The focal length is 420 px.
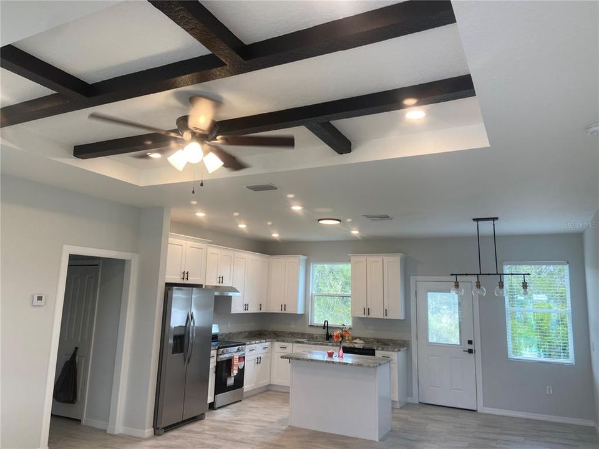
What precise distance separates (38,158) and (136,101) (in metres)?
1.32

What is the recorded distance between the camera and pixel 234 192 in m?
4.38

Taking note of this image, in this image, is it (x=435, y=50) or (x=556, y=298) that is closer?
(x=435, y=50)

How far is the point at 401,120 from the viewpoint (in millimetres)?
2957

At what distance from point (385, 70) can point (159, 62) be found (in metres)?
1.26

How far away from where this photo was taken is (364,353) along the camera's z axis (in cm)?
679

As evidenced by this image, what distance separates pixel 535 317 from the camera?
20.7 ft

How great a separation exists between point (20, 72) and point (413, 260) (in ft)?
20.5

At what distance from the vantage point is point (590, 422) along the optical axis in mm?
5754

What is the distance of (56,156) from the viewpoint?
3.54 m

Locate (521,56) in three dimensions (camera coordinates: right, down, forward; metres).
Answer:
(0.93, -0.71, 1.75)

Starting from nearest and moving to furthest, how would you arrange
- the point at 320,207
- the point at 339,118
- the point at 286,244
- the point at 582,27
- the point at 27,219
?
the point at 582,27 → the point at 339,118 → the point at 27,219 → the point at 320,207 → the point at 286,244

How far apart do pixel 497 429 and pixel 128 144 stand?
18.5 feet

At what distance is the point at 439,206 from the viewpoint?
4680 mm

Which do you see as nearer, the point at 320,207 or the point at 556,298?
the point at 320,207

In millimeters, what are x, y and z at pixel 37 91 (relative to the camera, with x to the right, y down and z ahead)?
(-1710, -864, 2713)

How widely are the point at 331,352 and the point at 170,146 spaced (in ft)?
12.3

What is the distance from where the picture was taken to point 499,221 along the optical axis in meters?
5.41

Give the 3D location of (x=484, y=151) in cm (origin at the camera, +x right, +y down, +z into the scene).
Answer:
(131, -52, 296)

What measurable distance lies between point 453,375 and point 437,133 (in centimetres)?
492

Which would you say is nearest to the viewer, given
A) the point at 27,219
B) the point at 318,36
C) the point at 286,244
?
the point at 318,36

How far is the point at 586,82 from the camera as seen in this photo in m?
1.95

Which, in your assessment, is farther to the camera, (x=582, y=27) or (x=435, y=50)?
(x=435, y=50)
